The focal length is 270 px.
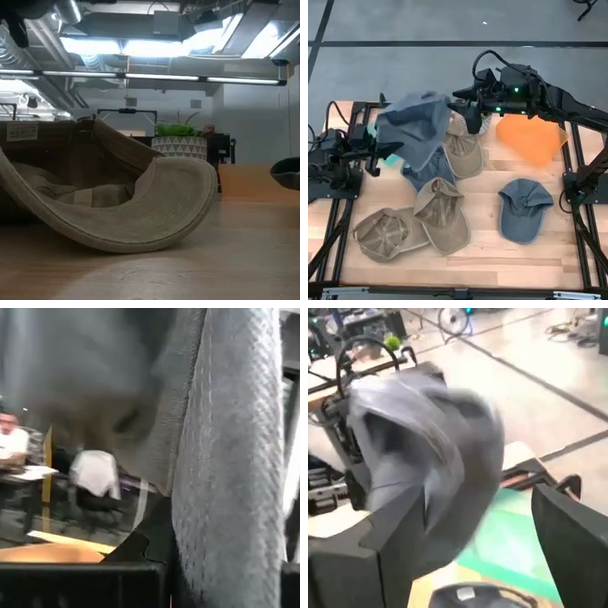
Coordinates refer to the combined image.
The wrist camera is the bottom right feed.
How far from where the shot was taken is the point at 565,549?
83mm

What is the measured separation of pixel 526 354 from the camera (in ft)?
12.191

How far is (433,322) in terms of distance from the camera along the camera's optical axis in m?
4.862

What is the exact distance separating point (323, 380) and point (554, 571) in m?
1.954

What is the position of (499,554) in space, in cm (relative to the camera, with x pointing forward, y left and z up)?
(57.4, -8.6, -20.3)

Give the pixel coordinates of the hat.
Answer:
(427, 451)

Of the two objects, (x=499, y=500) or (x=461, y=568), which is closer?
(x=461, y=568)

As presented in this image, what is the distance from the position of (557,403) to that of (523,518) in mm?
2243

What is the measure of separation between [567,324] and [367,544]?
4.897m

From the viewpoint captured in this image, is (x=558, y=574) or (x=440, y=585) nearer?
(x=558, y=574)

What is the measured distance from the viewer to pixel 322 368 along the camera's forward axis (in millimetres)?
1860

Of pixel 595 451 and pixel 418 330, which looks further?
pixel 418 330

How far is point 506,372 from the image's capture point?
3.406 metres

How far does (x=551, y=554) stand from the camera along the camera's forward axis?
92 mm

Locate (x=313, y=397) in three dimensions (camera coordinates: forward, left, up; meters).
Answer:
(1.623, 0.882, 0.368)

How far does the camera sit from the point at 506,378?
129.29 inches

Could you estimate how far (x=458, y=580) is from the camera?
547 mm

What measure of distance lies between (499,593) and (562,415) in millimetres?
2240
